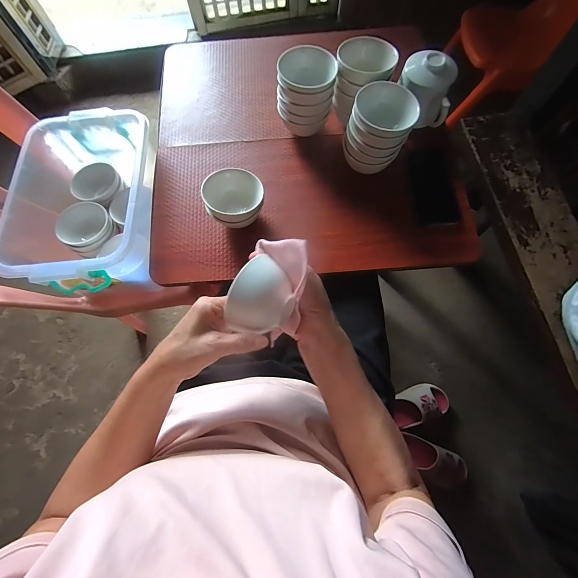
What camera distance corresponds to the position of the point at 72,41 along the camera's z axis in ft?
4.139

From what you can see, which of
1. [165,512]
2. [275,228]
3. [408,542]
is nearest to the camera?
[165,512]

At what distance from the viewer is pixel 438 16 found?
1.098 metres

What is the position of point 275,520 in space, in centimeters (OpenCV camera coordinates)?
(-1.1, 18.0, 23.5)

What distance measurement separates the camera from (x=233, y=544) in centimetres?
21.6

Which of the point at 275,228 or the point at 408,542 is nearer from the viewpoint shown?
the point at 408,542

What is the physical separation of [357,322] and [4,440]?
1123 mm

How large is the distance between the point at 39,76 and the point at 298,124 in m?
1.279

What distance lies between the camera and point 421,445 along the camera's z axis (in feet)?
2.823

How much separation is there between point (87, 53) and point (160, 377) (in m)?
1.565

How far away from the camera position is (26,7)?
41.95 inches

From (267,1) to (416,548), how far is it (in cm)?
164.6

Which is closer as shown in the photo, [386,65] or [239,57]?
[386,65]

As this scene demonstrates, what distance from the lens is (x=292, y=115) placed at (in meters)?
0.534

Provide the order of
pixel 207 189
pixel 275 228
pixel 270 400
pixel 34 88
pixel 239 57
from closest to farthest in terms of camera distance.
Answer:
pixel 270 400 → pixel 207 189 → pixel 275 228 → pixel 239 57 → pixel 34 88

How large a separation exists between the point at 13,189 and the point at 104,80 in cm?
110.9

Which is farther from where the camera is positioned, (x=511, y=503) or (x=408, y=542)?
(x=511, y=503)

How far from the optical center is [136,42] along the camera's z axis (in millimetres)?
1297

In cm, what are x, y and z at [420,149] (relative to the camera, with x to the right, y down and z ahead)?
(24.5, -26.0, 56.5)

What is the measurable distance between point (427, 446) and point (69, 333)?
1183 mm

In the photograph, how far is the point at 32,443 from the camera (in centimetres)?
90.3

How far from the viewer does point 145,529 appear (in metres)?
0.218

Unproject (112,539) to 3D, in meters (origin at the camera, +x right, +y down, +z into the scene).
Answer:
(-0.120, 0.171, 0.207)
